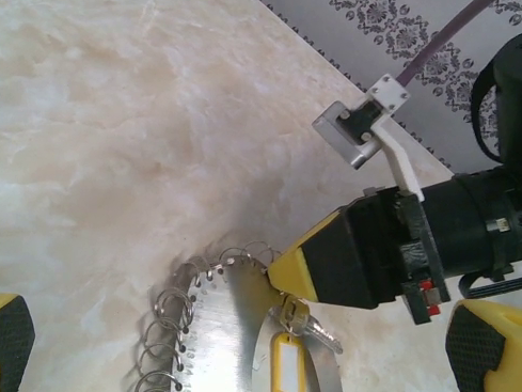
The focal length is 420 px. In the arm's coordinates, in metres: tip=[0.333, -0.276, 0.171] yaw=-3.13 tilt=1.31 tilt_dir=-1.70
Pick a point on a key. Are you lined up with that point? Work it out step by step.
Key: pixel (319, 331)
Where the gripper would land, going straight down: below the picture
Error right in the picture ~ 0.141 m
Error up in the picture ~ 0.087 m
Picture right, in the arm's axes = (cos(yaw), sin(yaw)) = (cos(-3.13), sin(-3.13)) = (-1.000, -0.012)
Picture up, in the arm's axes = (-sin(yaw), cos(yaw)) = (0.012, -1.000)
Move = error right * picture right + error up * picture up = 0.141 * (-1.000, -0.012) + 0.087 * (0.012, -1.000) = (-0.140, -0.089) m
Target = tip + move = (0.333, -0.276) + (-0.140, -0.089) = (0.193, -0.365) m
Length of the move = sqrt((-0.140)**2 + (-0.089)**2) = 0.166 m
Lined up (within 0.02 m)? 0.166 >= 0.02, so no
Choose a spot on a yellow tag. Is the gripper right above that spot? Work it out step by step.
Yellow tag: pixel (289, 372)
Where the gripper would land, going straight down: below the picture
Error right in the picture ~ 0.120 m
Error up in the picture ~ 0.060 m
Picture right, in the arm's axes = (cos(yaw), sin(yaw)) = (cos(-3.13), sin(-3.13)) = (-1.000, -0.012)
Picture up, in the arm's axes = (-sin(yaw), cos(yaw)) = (0.012, -1.000)
Move = error right * picture right + error up * picture up = 0.120 * (-1.000, -0.012) + 0.060 * (0.012, -1.000) = (-0.119, -0.061) m
Target = tip + move = (0.333, -0.276) + (-0.119, -0.061) = (0.214, -0.337) m
Length of the move = sqrt((-0.119)**2 + (-0.061)**2) = 0.134 m
Lined up (within 0.02 m)? 0.134 >= 0.02, so no
